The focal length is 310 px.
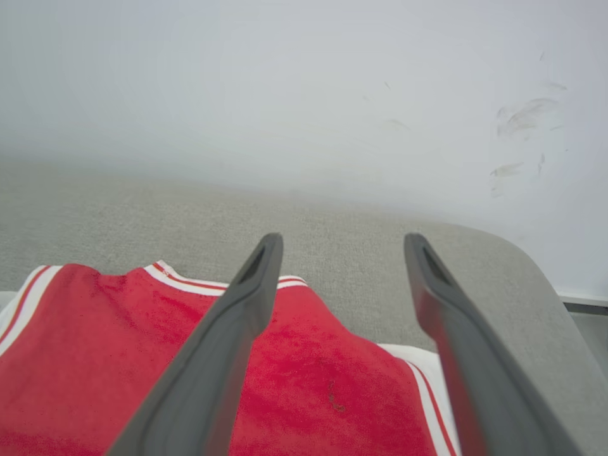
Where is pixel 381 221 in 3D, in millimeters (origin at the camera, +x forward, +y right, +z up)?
(392, 101, 8)

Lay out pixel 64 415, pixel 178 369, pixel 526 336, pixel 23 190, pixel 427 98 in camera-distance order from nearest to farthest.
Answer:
1. pixel 178 369
2. pixel 64 415
3. pixel 526 336
4. pixel 23 190
5. pixel 427 98

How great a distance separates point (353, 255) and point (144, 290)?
0.195 m

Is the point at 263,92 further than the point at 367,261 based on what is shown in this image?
Yes

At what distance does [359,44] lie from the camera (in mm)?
392

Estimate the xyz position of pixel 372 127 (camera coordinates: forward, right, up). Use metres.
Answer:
(0.464, 0.106, 0.155)

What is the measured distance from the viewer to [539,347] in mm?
273

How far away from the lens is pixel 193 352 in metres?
0.069

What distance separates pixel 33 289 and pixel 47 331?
35mm

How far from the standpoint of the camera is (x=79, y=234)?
0.315 meters

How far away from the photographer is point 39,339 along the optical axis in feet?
0.701

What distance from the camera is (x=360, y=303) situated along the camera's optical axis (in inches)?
11.19

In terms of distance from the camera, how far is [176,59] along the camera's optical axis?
0.433 meters

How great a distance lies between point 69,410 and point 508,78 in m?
0.565

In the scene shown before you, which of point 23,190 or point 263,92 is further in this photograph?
point 263,92

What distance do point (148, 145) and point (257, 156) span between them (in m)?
0.176

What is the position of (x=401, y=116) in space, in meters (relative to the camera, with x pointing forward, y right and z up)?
(0.446, 0.146, 0.167)

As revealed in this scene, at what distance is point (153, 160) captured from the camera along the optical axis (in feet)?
1.795

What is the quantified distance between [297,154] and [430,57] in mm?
240

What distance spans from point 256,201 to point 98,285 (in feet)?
0.615

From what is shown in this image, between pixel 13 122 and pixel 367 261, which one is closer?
pixel 367 261

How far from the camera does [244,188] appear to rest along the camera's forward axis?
56.6 cm

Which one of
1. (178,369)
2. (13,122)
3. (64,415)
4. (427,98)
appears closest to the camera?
(178,369)
